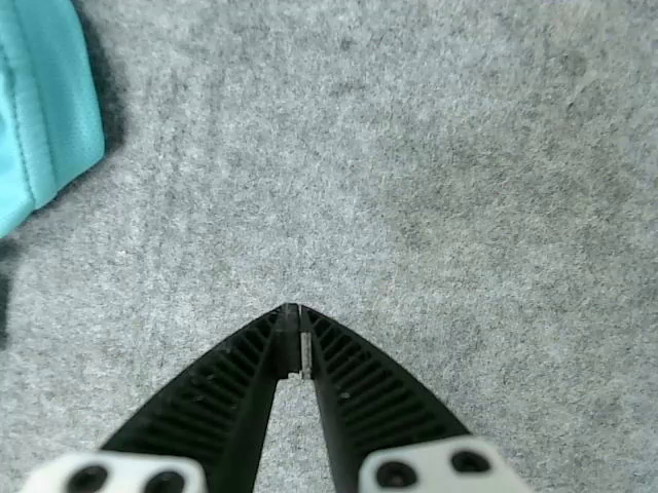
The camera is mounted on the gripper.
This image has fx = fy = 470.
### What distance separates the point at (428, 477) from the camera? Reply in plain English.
The point at (428, 477) lies at roughly 7.1 centimetres from the camera.

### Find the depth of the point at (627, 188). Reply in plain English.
The distance between the camera and the point at (627, 188) comes out to 17.1 centimetres.

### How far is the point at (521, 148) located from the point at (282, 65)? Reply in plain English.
Going straight from the point at (521, 148) to the point at (282, 65) covers 8.9 centimetres.

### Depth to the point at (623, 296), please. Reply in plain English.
The point at (623, 296) has a depth from the camera of 18.4 centimetres.

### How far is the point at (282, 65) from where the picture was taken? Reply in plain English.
The distance between the camera and the point at (282, 65) comes out to 15.7 centimetres.

